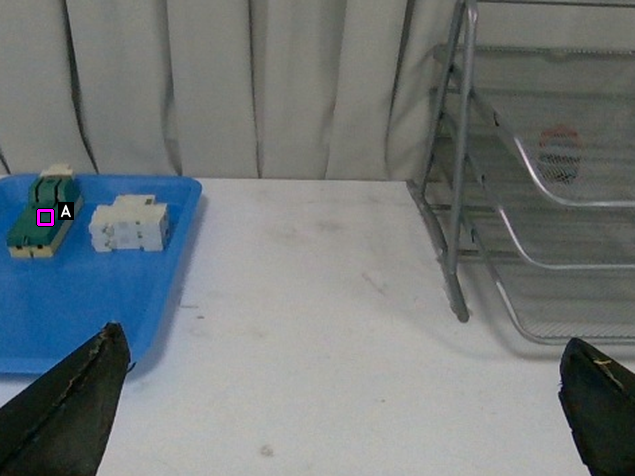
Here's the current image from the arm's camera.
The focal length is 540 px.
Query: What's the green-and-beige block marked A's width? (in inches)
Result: 2.1 inches.
